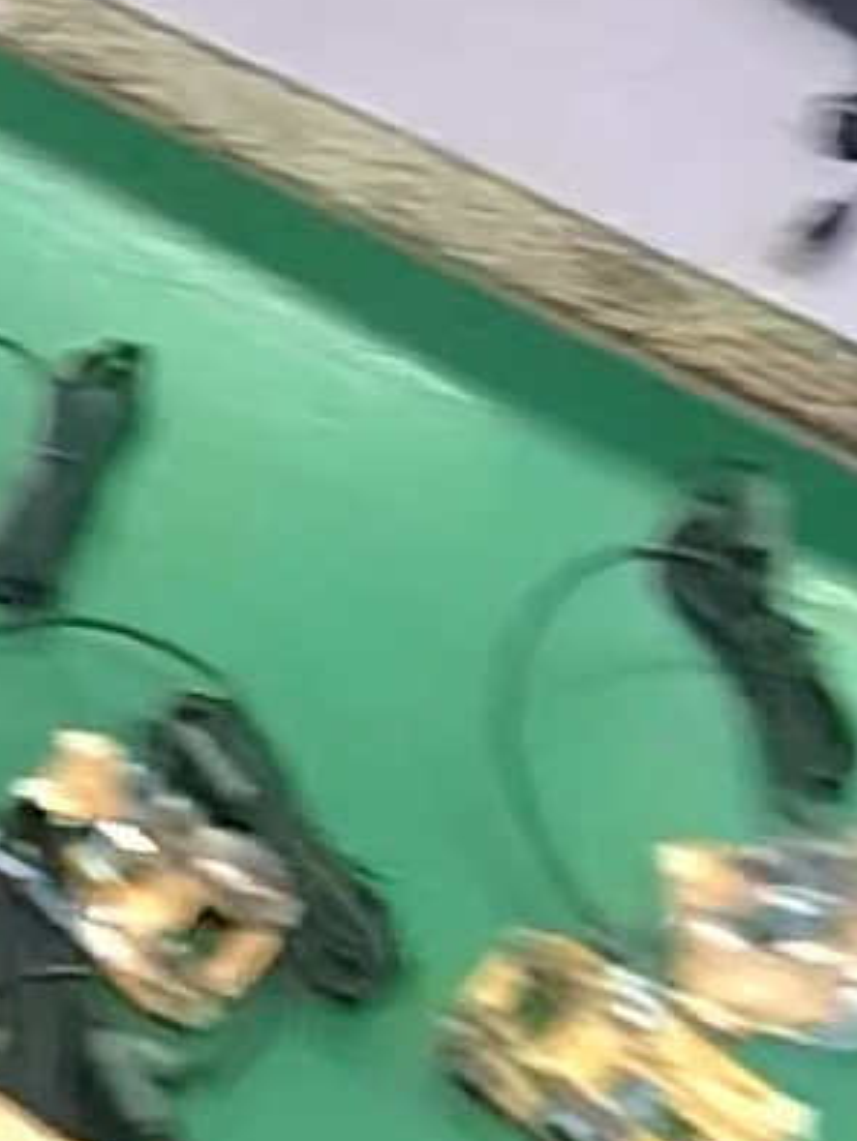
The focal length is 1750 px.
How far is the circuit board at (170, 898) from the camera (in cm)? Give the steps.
Edge pixels: (16, 782), (264, 981)
True span ~ 8.1 cm
Span in the image = sqrt((264 - 16)**2 + (981 - 782)**2) = 318 px
Depth = focal length * true span / span in the image = 1750 * 8.1 / 318 = 44.6 cm
